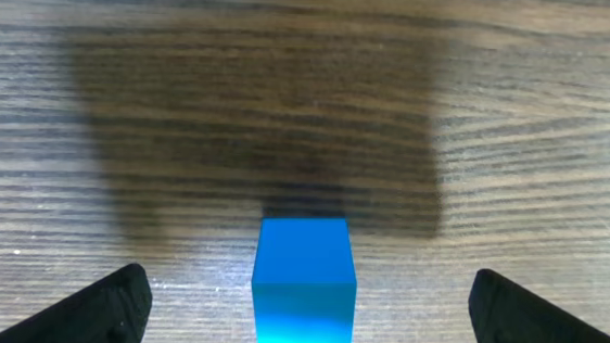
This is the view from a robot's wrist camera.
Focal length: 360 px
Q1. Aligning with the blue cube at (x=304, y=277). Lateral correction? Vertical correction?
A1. 0.1 cm left / 1.1 cm up.

